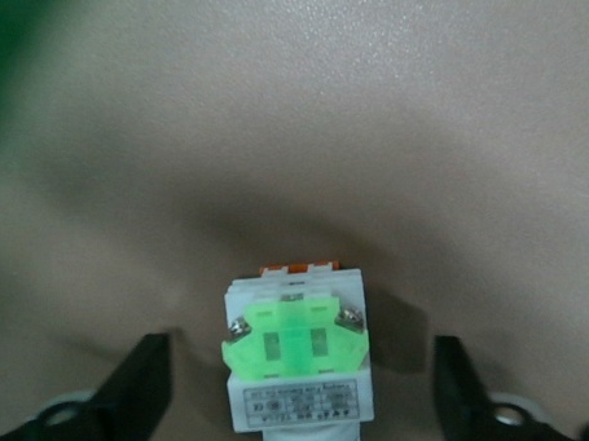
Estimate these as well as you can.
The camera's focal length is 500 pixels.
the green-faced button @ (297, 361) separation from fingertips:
3.1 cm
